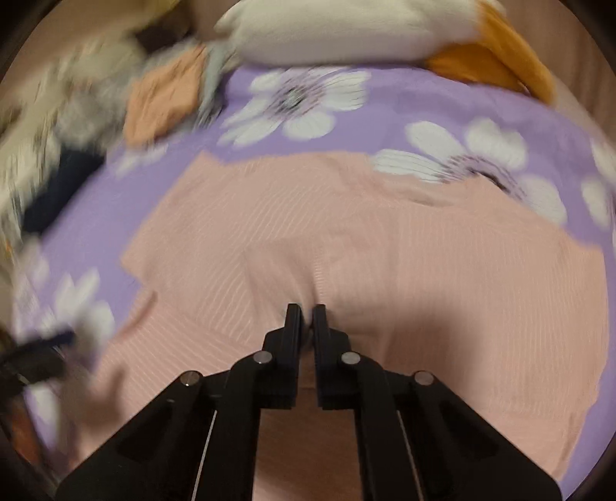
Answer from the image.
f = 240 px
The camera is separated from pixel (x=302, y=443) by 0.101 m.
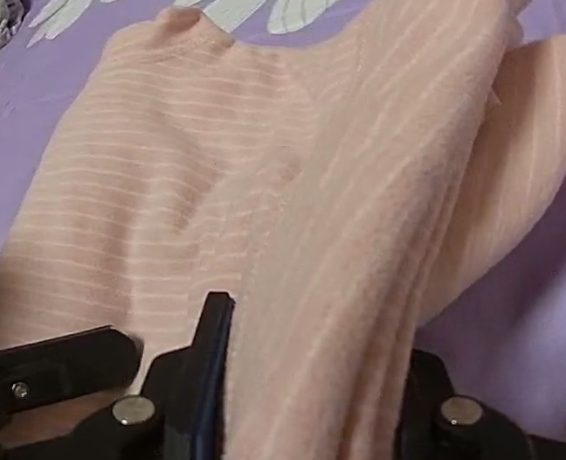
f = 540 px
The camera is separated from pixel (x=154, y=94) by 0.194 m.
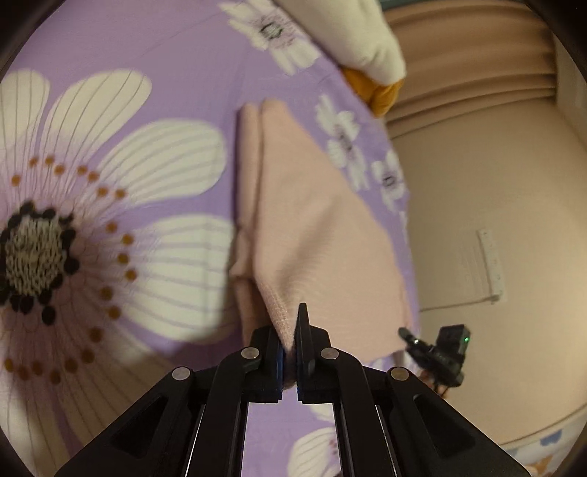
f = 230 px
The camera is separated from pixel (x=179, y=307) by 0.098 m.
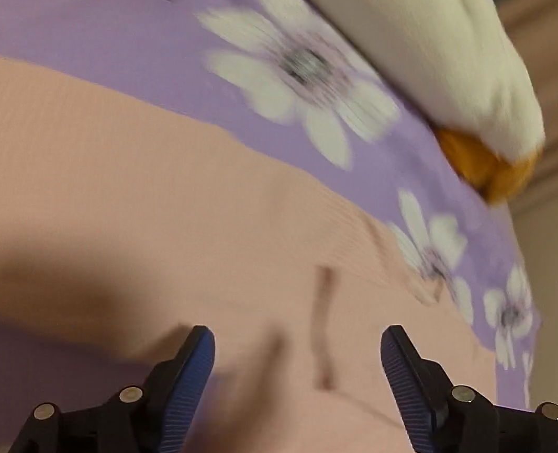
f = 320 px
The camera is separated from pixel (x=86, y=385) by 0.107 m.
